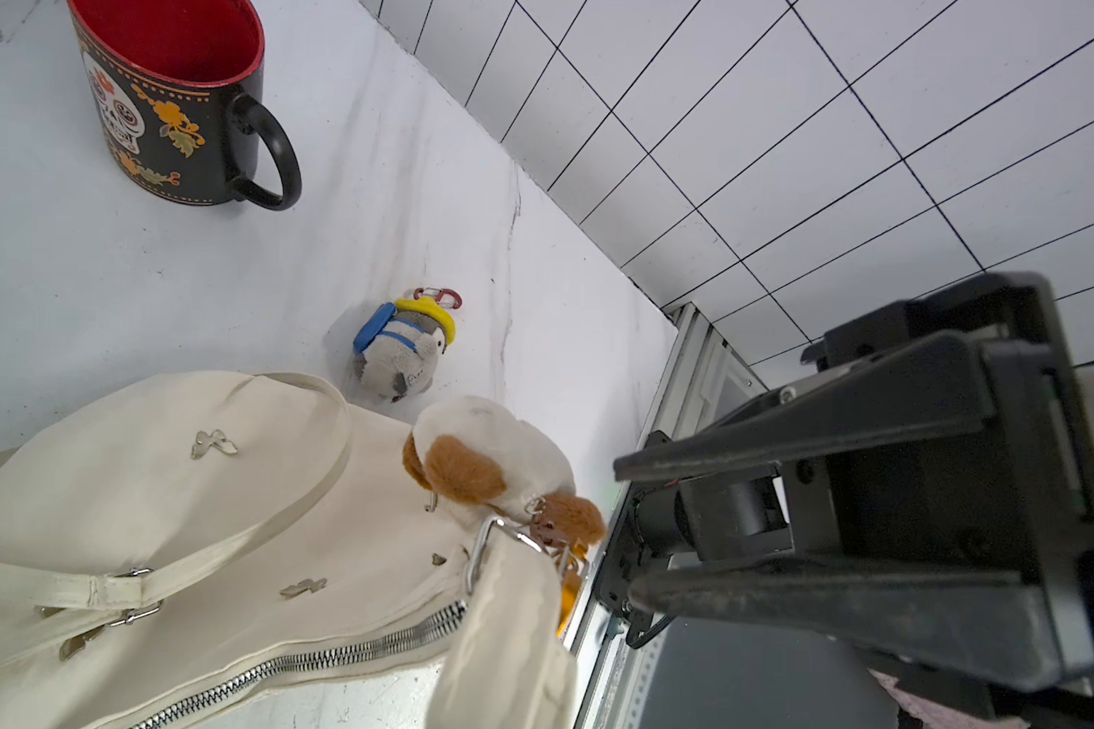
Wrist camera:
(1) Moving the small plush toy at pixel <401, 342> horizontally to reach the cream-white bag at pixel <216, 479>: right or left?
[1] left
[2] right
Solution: 1
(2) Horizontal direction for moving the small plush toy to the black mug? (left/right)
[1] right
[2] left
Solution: 2
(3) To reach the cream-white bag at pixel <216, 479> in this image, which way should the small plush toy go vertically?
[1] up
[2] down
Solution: 2
